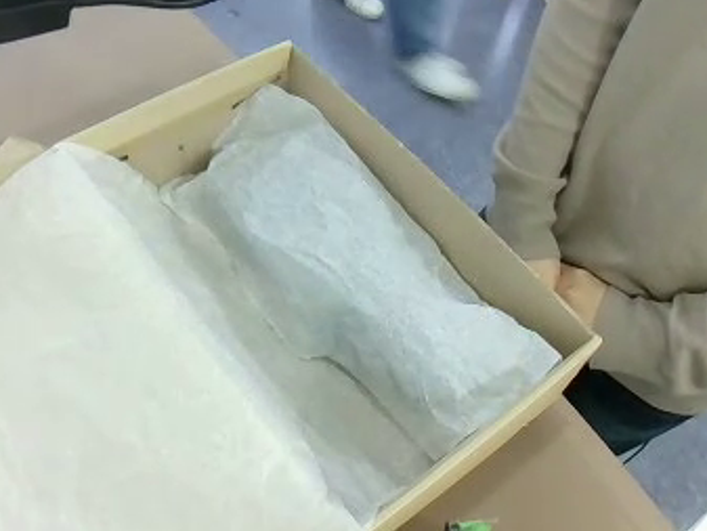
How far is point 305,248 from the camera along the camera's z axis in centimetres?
51.5

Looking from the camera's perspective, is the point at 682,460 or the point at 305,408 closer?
the point at 305,408

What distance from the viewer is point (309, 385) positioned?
1.692 feet

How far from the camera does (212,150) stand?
0.565 m

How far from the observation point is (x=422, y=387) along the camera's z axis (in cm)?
45.9

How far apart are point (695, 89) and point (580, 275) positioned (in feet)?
0.607

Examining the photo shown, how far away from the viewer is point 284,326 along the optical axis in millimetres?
528

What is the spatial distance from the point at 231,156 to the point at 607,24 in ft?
0.920

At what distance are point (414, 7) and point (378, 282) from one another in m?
1.379

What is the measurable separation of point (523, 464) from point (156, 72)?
46.9 centimetres

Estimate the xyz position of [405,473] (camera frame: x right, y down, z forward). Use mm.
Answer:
(36, 133, 484)

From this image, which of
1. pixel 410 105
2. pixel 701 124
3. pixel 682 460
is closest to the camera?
pixel 701 124

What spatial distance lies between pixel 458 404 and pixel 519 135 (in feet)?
0.751

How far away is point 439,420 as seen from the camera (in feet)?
1.499

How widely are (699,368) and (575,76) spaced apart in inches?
8.83

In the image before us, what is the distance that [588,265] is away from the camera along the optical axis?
23.13 inches

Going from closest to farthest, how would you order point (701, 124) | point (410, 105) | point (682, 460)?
point (701, 124) → point (682, 460) → point (410, 105)

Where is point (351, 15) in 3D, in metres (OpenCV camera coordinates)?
(0.008, -0.672, 1.996)

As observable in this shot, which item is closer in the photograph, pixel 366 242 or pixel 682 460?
pixel 366 242

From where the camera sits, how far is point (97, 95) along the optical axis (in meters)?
0.667

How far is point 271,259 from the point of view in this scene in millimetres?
523

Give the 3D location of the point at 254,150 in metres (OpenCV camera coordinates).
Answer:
(-0.068, -0.081, 0.529)

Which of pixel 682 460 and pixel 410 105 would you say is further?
pixel 410 105
